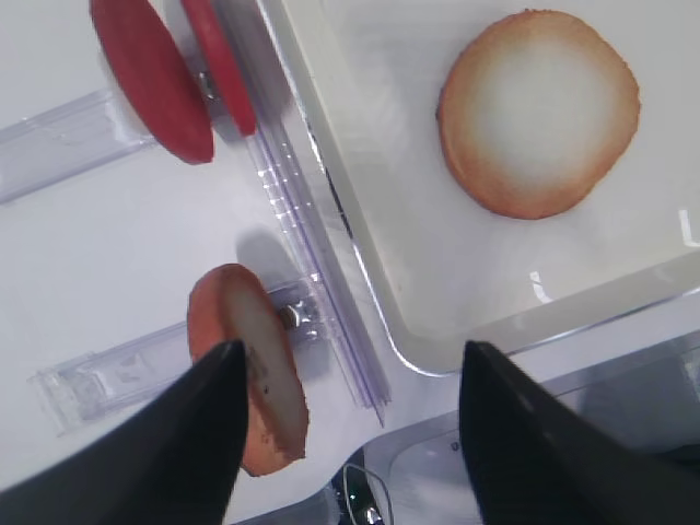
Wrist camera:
distance camera point (649, 25)
[centimeters]
Answer:
Approximately 27 centimeters.
Compare the depth of point (301, 41) and point (646, 491). Which is farther?
Answer:
Point (301, 41).
Can you tell how far point (80, 23) is from the camera (centimeters)?
Answer:
Approximately 27 centimeters.
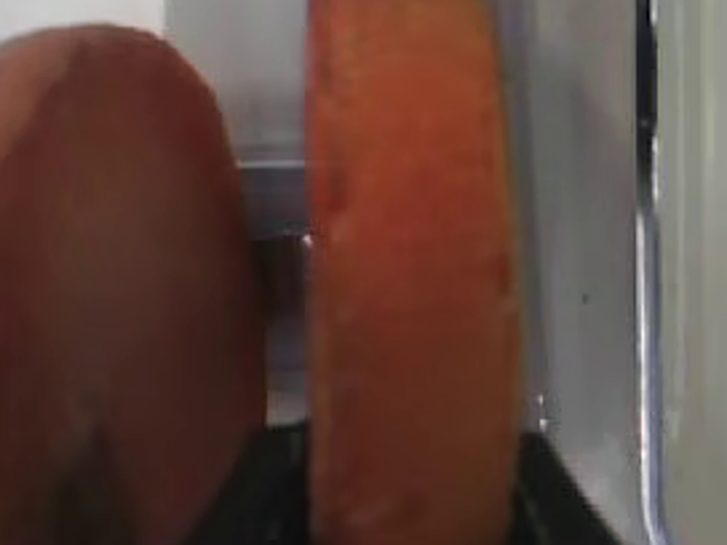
distance camera point (346, 300)
[centimeters]
Answer:
Approximately 10 centimeters.
Compare the depth of point (97, 73) and point (688, 241). Which is farther?
Answer:
Point (688, 241).
Can you tell how far point (709, 295) is from the camera (centimeters)?
Answer:
Approximately 19 centimeters.
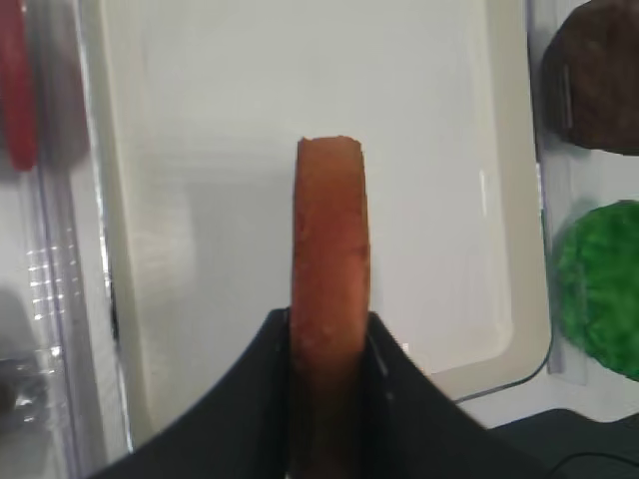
distance camera point (553, 249)
[centimeters]
Answer:
Approximately 33 centimeters.
Compare the depth of point (364, 444) and point (143, 138). Which is farther?
Answer:
Point (143, 138).
Can you tell how far point (625, 139) is from the camera (centimeters)?
Answer:
Approximately 27 centimeters.
